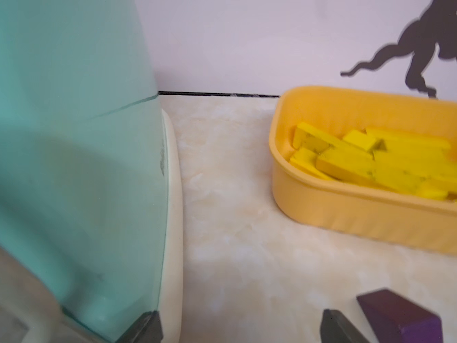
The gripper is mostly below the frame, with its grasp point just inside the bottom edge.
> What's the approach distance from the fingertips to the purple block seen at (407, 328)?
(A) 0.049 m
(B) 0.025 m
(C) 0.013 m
B
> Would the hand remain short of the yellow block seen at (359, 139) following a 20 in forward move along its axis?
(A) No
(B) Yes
A
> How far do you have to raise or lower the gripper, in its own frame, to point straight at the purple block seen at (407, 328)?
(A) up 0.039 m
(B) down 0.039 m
B
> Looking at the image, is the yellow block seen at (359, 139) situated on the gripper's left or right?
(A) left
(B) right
B
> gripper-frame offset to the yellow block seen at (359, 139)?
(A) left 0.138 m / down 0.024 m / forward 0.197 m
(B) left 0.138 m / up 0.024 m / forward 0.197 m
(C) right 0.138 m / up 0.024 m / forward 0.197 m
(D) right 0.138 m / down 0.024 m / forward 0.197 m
C
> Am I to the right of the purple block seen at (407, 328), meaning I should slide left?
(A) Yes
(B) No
B
